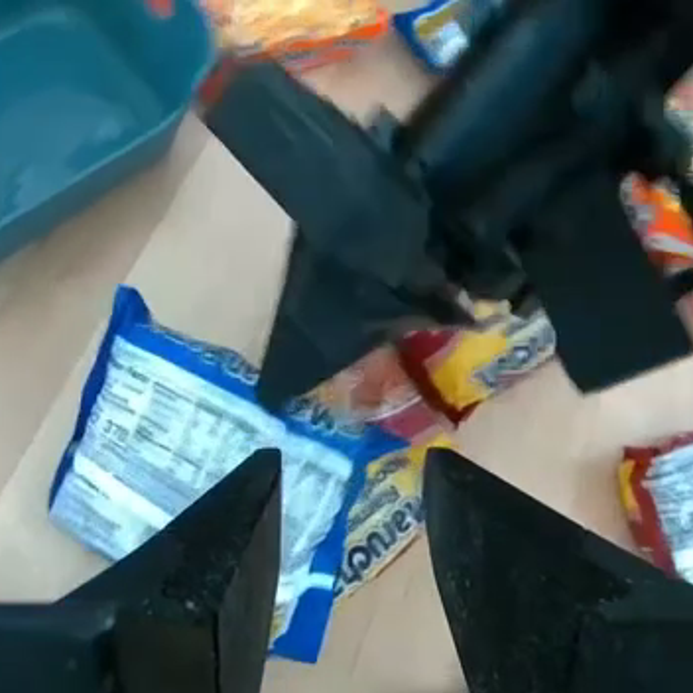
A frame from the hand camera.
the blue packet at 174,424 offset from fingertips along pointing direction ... 14.1 centimeters
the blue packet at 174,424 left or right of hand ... left
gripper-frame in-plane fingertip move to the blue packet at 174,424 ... left: 5.9 centimeters, down: 5.8 centimeters
